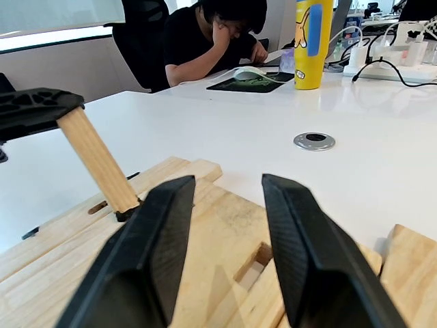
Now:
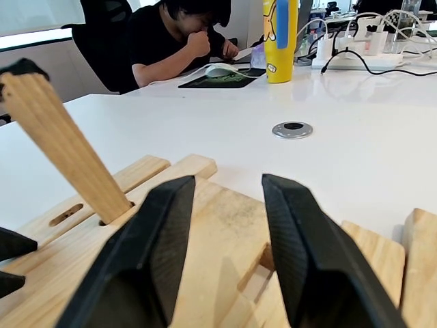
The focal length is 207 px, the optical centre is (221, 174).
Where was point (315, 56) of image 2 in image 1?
[347, 63]
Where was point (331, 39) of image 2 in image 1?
[366, 46]
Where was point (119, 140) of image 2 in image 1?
[149, 138]
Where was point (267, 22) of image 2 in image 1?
[299, 29]
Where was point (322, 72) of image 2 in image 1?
[353, 80]
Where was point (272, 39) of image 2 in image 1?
[303, 46]
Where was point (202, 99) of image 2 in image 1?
[228, 102]
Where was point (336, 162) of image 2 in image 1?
[354, 178]
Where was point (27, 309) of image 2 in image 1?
[65, 283]
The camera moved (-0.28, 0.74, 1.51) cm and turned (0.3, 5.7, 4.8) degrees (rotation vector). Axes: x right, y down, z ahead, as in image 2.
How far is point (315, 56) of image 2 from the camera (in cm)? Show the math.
Same point in image 1: (347, 63)
Lens distortion: small
Without the rotation = (347, 63) rotated by (-0.3, -5.7, -4.8) degrees = (311, 61)
Disparity in y = 61 - 56 = 5 px, too small to triangulate
Estimated depth ~ 71.6 cm
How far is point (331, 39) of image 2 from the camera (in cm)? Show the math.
Same point in image 1: (366, 46)
Lens distortion: small
Without the rotation = (366, 46) rotated by (-0.3, -5.7, -4.8) degrees = (327, 45)
Disparity in y = 45 - 39 = 6 px, too small to triangulate
Estimated depth ~ 61.2 cm
